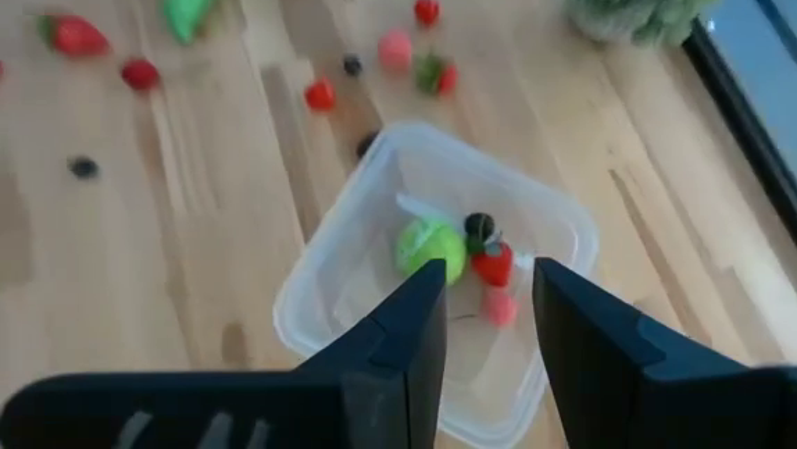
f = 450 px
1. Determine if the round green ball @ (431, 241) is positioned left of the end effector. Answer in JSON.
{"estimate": true}
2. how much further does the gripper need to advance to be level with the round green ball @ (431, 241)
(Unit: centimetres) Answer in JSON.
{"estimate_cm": 19.4}
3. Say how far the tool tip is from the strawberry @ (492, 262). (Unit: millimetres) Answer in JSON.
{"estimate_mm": 232}
